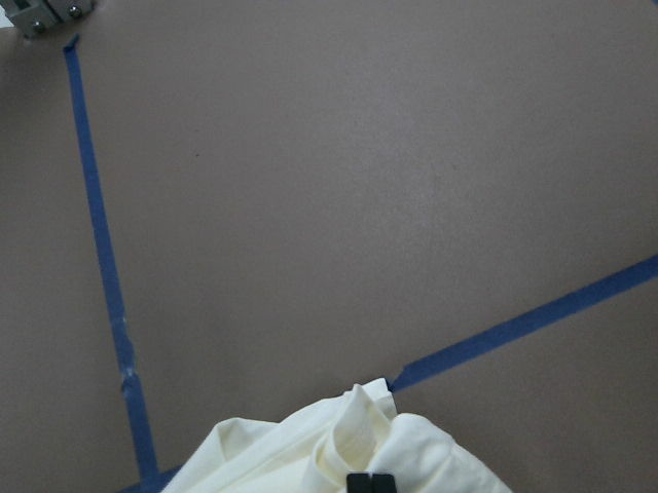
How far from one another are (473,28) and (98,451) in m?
0.349

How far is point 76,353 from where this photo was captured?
0.271m

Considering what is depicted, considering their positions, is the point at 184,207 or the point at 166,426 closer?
the point at 166,426

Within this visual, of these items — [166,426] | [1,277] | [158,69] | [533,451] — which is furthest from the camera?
[158,69]

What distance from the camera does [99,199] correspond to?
0.318 m

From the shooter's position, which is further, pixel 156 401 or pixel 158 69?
pixel 158 69

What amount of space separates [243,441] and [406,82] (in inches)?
9.48

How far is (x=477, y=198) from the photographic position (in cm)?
27.3

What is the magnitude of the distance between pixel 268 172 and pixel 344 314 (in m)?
0.108

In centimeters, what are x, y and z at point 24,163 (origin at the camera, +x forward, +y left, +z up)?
(34.3, 22.1, 5.9)

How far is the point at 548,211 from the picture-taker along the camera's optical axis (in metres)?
0.263

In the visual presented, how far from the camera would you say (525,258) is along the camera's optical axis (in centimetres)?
25.3

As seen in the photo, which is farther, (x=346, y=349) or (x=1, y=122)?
(x=1, y=122)

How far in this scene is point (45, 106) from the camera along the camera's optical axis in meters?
0.366

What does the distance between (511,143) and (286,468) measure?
0.218m

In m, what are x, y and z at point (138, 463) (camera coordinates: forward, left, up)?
(0.240, 0.097, -0.111)

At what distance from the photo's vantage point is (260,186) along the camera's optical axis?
11.85 inches

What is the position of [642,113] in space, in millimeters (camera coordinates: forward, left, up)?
(280, -184, 78)

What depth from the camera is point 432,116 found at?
30.3cm

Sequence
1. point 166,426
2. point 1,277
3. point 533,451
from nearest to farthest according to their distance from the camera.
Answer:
point 533,451 → point 166,426 → point 1,277

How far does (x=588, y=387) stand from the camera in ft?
0.728

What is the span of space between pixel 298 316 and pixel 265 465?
0.259 ft

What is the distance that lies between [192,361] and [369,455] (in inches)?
4.78
